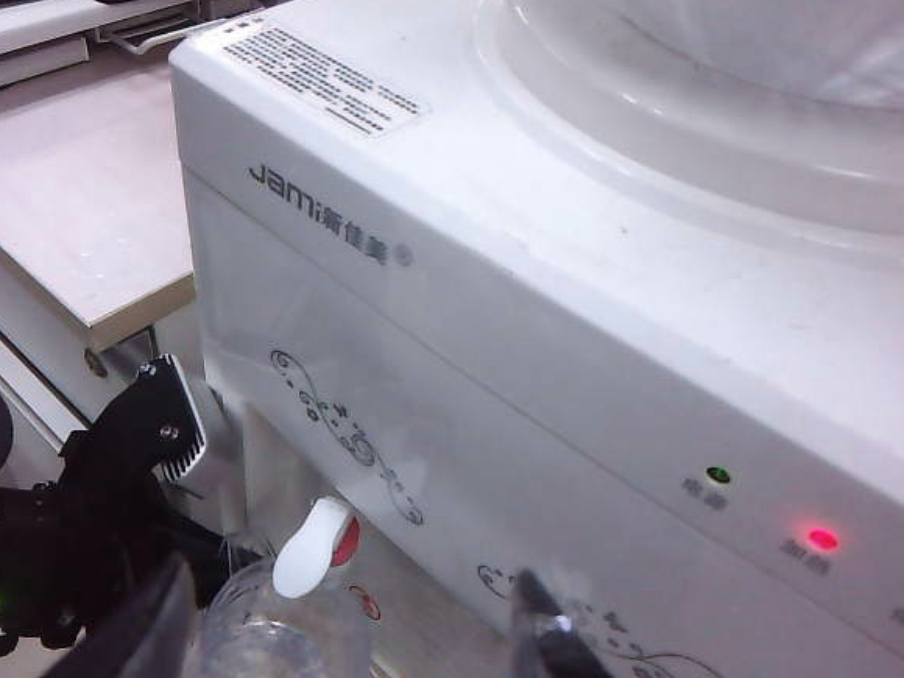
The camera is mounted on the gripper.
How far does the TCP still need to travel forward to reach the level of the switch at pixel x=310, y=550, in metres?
0.126 m

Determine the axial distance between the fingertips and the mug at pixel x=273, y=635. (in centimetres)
11.8 cm

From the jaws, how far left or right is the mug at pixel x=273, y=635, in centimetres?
5.3 cm to the left

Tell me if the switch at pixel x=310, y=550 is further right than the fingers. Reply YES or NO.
NO

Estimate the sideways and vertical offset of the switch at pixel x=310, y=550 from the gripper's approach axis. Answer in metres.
0.035 m to the left; 0.150 m down

